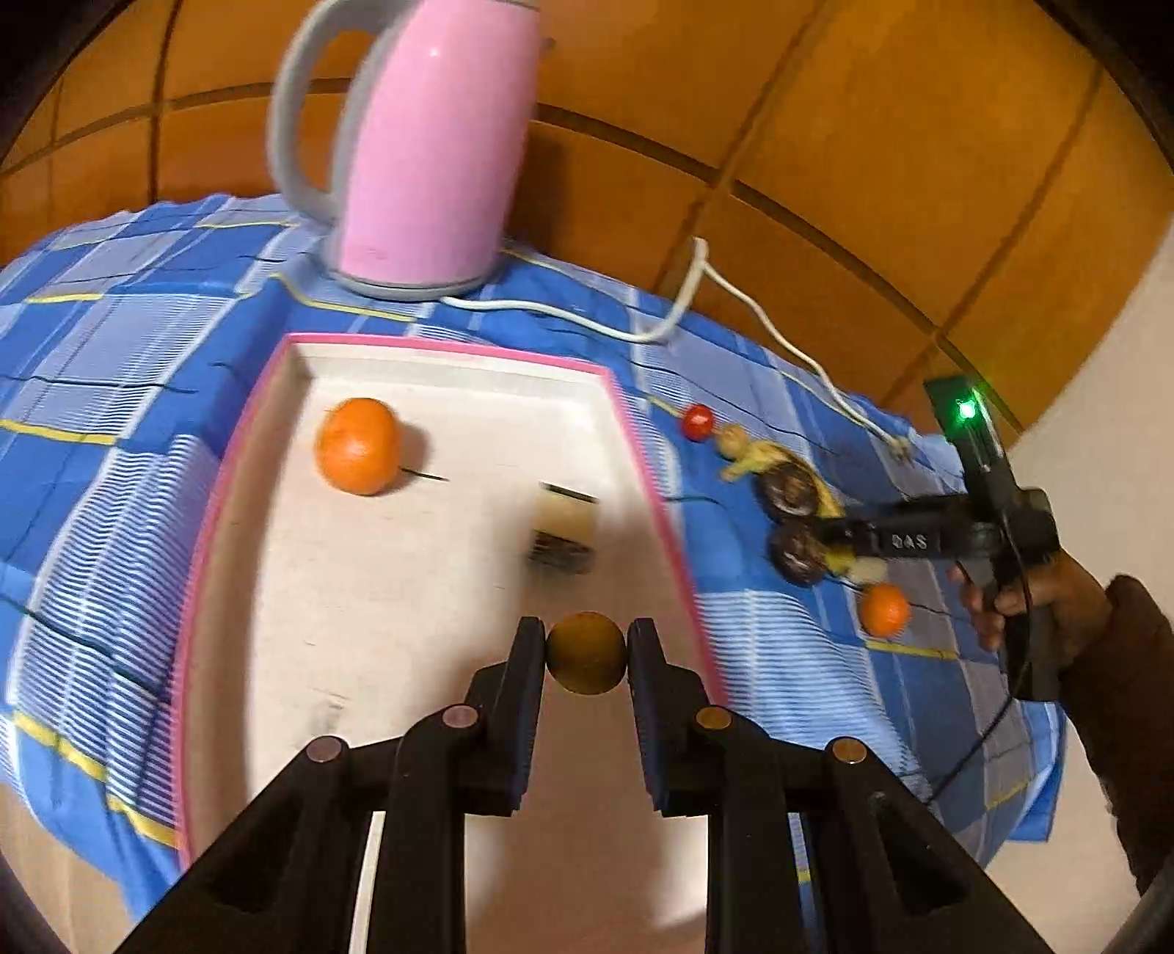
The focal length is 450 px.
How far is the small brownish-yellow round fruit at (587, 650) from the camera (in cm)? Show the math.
True size: about 2.3 cm
Opposite edges: (587, 611), (587, 696)
Size in the image = 696 - 611 = 85 px
Depth = focal length * true size / size in the image = 450 * 2.3 / 85 = 12.2 cm
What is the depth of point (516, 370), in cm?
24.4
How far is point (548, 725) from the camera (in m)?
0.155
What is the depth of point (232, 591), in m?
0.130
